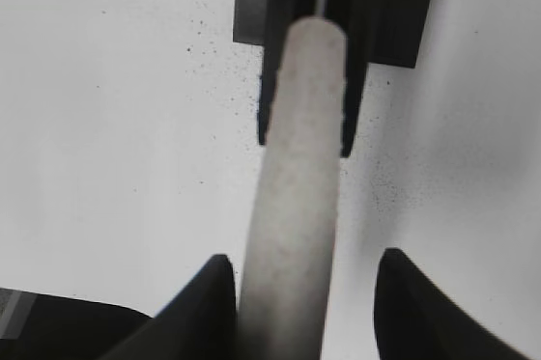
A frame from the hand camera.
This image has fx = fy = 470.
Identify whether the stand at pixel column 386, row 17 is left or right of the gripper in the image.
=> right
Distance and direction, both horizontal and vertical, from the gripper's aim to the handle at pixel column 295, row 200 (cm)?
=> 0.2 centimeters left, 4.1 centimeters up
How far ahead along the tool axis is the stand at pixel column 386, row 17 from the TCP (cm)?
=> 10.2 centimeters
In the camera on the hand, the stand at pixel column 386, row 17 is how much up or down from the gripper center line (cm)?
=> 5.8 centimeters up
How far is the handle at pixel column 295, row 200 from where the picture was taken (cm)?
=> 7.5 centimeters
